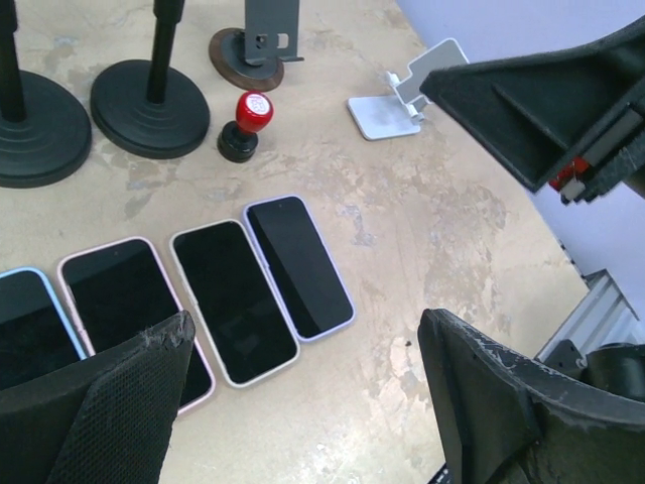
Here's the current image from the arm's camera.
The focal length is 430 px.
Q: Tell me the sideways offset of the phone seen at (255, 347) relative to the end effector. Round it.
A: left: 7 cm
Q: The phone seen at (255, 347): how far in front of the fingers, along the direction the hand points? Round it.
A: 11 cm
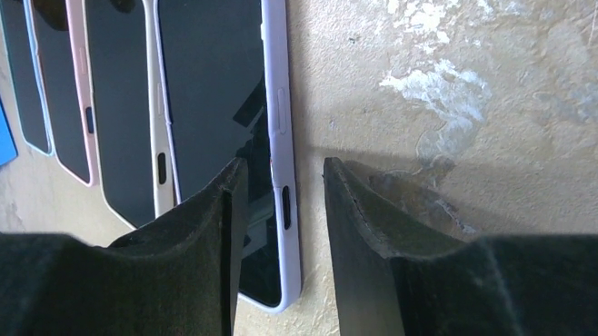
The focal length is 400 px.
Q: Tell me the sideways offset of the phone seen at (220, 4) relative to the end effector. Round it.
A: left: 3 cm
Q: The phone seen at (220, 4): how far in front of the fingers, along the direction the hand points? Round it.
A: 5 cm
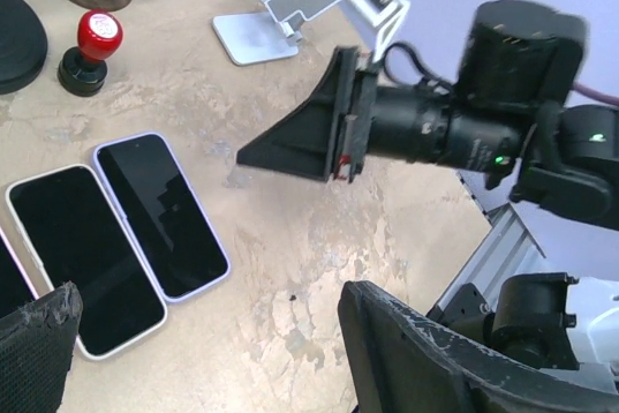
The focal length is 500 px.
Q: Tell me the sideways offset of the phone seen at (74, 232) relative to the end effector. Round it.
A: left: 13 cm
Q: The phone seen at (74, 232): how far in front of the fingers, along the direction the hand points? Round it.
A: 16 cm
